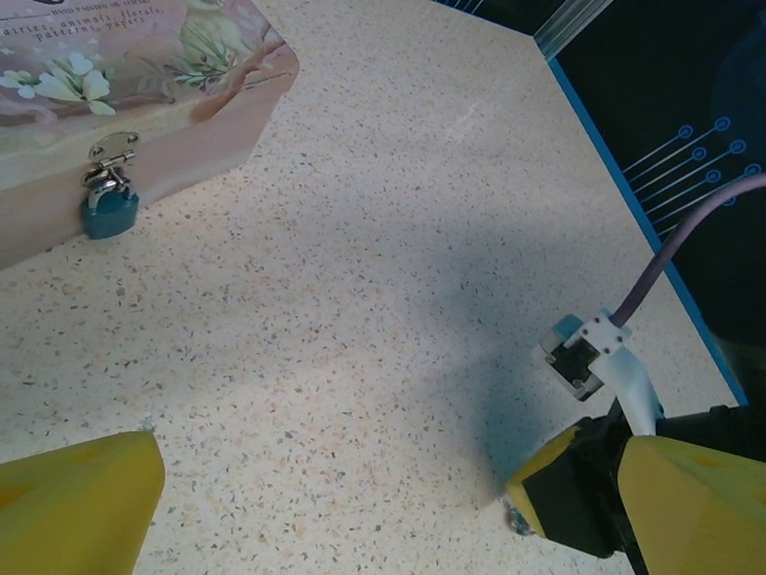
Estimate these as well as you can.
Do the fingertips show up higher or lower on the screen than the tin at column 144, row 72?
Lower.
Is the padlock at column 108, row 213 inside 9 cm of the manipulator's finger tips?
No.
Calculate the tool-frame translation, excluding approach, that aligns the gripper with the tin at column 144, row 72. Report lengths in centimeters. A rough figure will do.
11 to the left and 6 up
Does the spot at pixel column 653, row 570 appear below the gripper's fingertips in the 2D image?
Yes.
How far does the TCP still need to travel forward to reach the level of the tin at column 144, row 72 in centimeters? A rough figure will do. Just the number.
16
